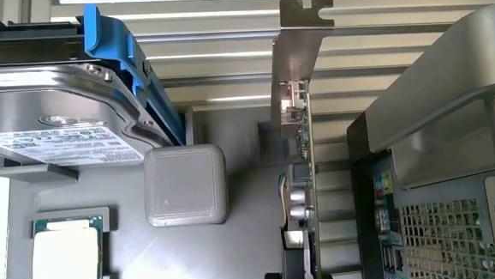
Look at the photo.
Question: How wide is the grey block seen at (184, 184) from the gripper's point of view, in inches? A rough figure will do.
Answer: 1

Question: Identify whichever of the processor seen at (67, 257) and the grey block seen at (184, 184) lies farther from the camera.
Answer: processor

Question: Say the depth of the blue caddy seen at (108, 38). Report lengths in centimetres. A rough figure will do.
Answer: 12

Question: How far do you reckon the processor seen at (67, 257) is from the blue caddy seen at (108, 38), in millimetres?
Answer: 180

